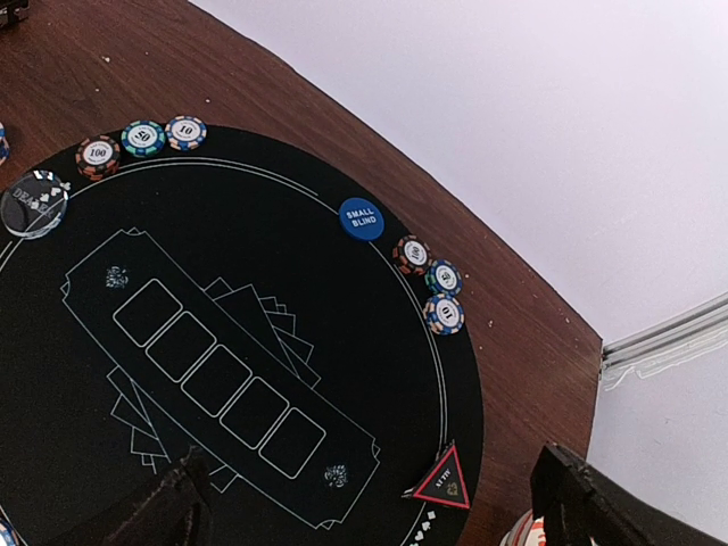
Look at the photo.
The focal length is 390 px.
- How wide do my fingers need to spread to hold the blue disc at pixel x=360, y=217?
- 4.9 cm
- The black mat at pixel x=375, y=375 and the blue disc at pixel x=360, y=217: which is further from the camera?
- the blue disc
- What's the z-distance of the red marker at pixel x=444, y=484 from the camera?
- 28.5 cm
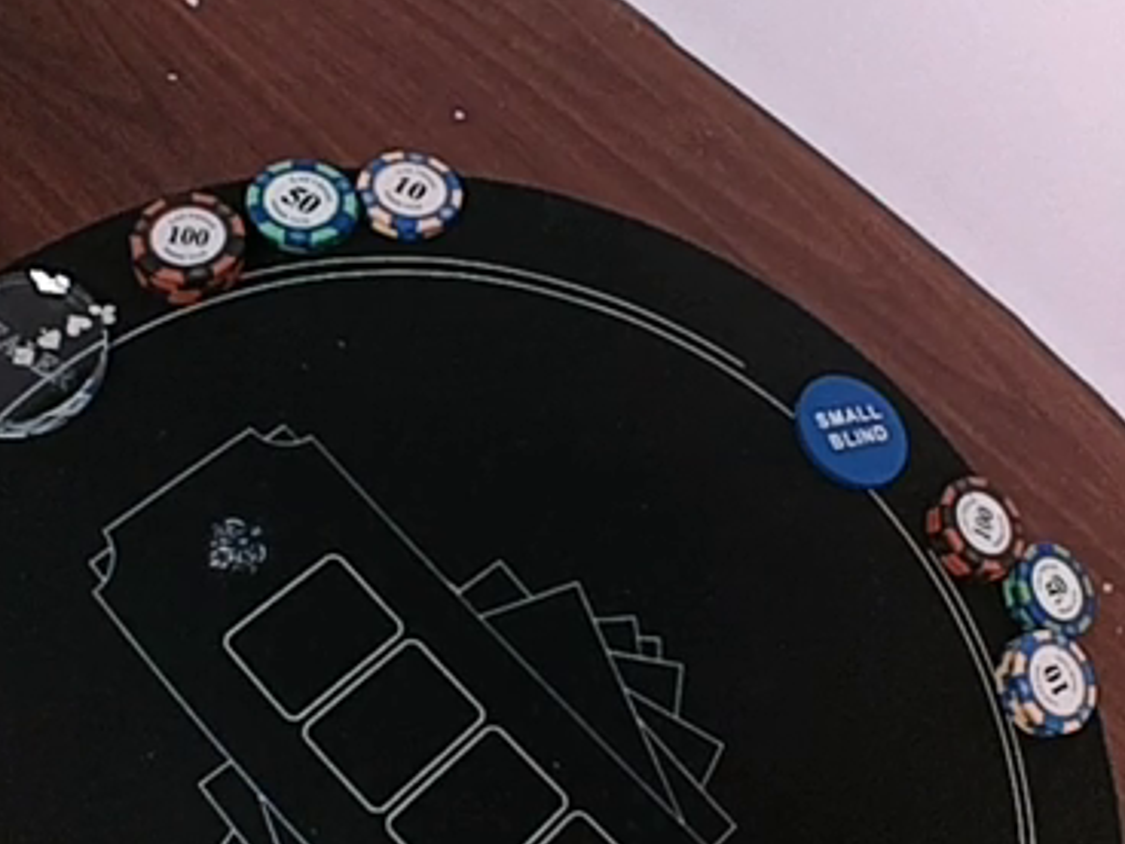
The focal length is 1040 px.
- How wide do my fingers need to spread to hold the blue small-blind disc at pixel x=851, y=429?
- 5.1 cm
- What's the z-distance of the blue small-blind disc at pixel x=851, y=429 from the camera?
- 39.2 cm
